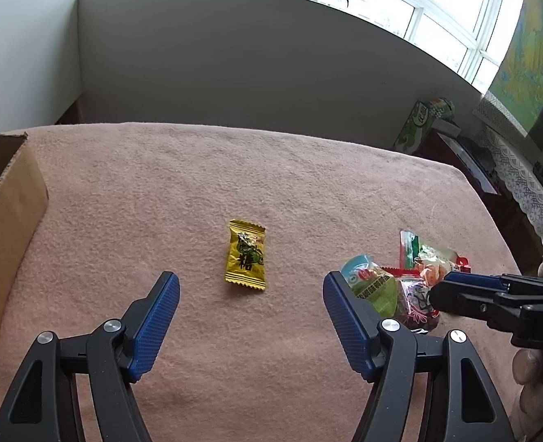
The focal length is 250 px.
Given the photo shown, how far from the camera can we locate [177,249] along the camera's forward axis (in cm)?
16.1

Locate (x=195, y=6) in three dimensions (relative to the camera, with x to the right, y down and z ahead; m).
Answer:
(-0.171, -0.510, 0.416)

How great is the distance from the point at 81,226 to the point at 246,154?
16.6cm

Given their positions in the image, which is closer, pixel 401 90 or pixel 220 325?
pixel 220 325

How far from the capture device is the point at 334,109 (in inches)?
28.48

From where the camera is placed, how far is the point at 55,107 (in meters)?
0.381

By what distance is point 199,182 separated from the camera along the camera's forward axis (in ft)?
0.671

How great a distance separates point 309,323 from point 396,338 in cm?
8.9

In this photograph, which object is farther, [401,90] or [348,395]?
[401,90]

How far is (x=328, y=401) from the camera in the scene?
0.119 m

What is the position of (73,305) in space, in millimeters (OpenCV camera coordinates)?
(-120, 54, 113)

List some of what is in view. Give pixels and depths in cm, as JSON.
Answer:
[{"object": "green carton", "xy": [421, 120], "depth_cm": 72.3}, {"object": "yellow candy", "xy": [247, 257], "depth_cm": 16.3}, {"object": "pink cloth", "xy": [257, 166], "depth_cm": 23.7}]

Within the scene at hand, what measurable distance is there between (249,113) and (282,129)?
0.121 metres

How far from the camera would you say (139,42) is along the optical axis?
0.447 meters

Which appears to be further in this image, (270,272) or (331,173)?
(331,173)

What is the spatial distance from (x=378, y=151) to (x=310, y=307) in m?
0.260

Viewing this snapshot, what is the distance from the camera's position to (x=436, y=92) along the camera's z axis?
0.703 metres

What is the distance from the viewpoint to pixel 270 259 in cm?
17.6
